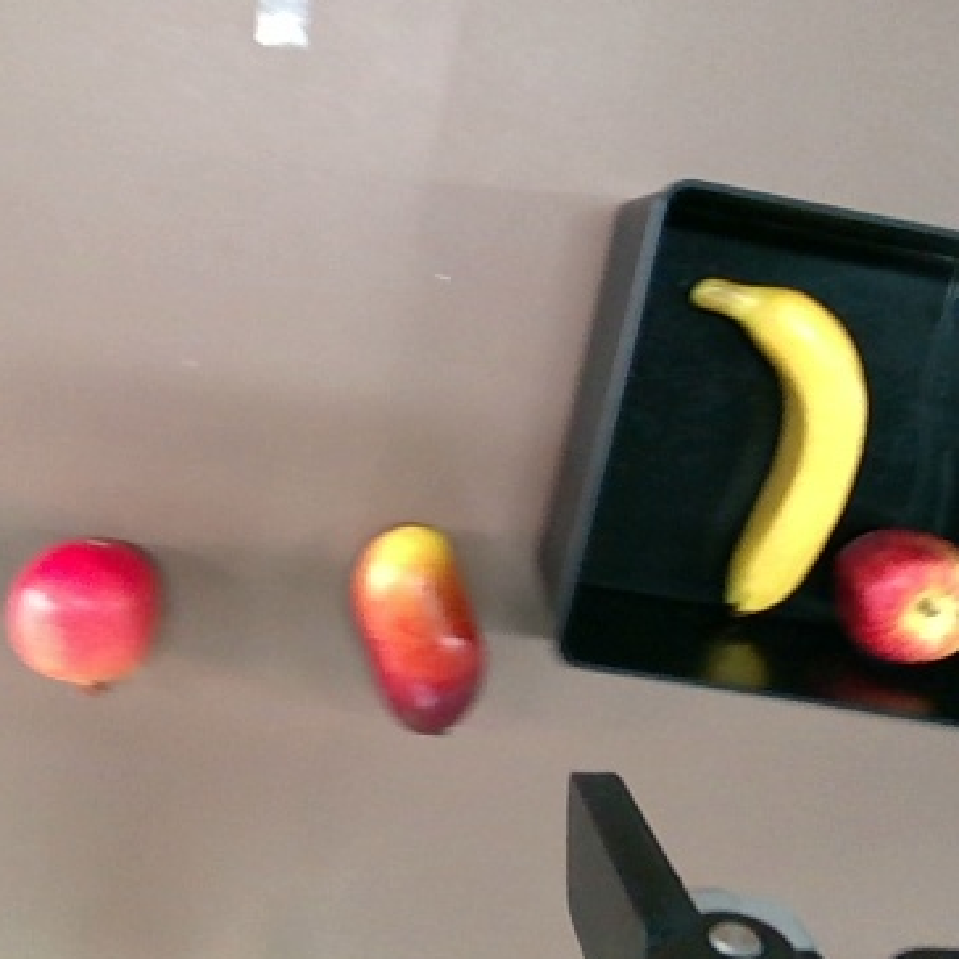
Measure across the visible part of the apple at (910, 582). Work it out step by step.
Physical size: about 7.3 cm
Edges: (910, 530), (910, 662)
Size in the image = 662 - 530 = 132 px
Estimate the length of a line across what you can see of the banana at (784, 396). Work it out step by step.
Physical size: about 16.3 cm
Edges: (772, 288), (805, 576)
Size in the image = sqrt((805 - 772)^2 + (576 - 288)^2) = 290 px
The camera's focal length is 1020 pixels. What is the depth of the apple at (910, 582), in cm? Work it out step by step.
Depth = focal length * physical size / size in the image = 1020 * 7.3 / 132 = 56.4 cm
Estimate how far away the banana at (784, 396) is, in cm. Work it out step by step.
Depth = focal length * physical size / size in the image = 1020 * 16.3 / 290 = 57.3 cm
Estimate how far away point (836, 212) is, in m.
0.445
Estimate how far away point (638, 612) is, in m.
0.582
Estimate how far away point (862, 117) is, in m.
0.547
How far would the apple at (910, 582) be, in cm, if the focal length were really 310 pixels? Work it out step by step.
Depth = focal length * physical size / size in the image = 310 * 7.3 / 132 = 17.1 cm
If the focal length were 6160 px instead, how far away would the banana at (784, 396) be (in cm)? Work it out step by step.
Depth = focal length * physical size / size in the image = 6160 * 16.3 / 290 = 346.2 cm
